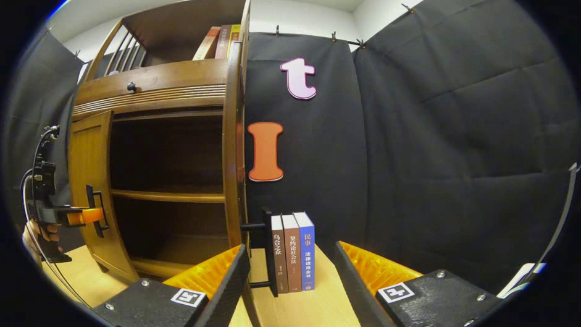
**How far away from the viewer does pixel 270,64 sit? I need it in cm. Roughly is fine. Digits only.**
99

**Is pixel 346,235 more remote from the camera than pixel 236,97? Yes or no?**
Yes

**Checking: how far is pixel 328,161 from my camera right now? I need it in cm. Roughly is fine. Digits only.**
102

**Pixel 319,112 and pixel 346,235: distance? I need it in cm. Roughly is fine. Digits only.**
78

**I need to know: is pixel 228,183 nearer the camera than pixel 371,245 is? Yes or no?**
Yes

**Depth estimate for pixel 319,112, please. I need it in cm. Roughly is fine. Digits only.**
103

